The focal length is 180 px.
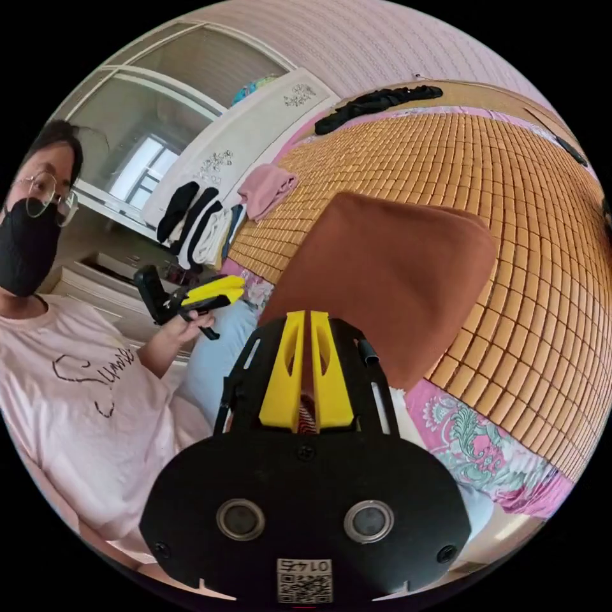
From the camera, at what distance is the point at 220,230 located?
676mm

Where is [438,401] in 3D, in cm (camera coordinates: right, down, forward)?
(15.7, 10.5, 16.3)

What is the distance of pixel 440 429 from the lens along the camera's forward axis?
0.149 meters

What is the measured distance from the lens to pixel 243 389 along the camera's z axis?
0.221ft

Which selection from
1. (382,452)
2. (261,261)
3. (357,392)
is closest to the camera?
(382,452)

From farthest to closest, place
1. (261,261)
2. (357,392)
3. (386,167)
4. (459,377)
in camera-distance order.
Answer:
1. (261,261)
2. (386,167)
3. (459,377)
4. (357,392)

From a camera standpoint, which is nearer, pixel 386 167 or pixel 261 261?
pixel 386 167

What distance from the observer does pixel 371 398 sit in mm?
63

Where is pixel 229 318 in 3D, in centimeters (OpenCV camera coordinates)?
(-20.7, 1.5, 45.3)

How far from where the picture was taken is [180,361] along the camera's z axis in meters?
1.346

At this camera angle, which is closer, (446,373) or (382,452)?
(382,452)

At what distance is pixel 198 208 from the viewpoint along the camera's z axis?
576mm

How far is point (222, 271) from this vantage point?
2.392 ft

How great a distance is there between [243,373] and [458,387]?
0.226 meters

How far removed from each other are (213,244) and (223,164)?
0.650 meters

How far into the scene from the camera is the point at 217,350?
38.5cm

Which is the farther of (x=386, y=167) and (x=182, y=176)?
(x=182, y=176)

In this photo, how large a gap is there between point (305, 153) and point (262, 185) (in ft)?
1.091

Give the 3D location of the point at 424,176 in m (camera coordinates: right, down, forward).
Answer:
(0.249, -0.284, 0.259)

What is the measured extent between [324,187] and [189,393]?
2.075 ft

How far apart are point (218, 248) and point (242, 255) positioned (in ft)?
0.595

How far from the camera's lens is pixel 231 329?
43.0 cm

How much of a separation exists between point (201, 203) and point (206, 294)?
1.919 ft
